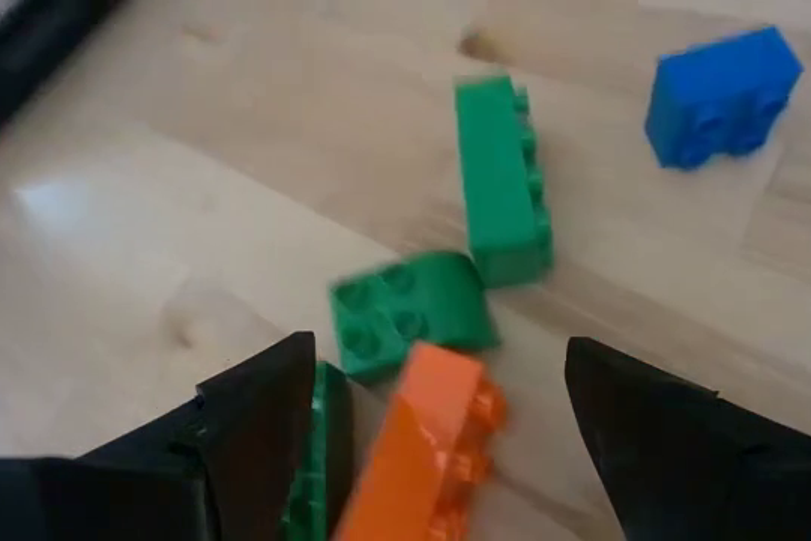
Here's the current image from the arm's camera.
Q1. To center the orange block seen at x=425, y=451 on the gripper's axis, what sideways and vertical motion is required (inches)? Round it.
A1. 0 inches left and 1 inch down in the end effector's frame.

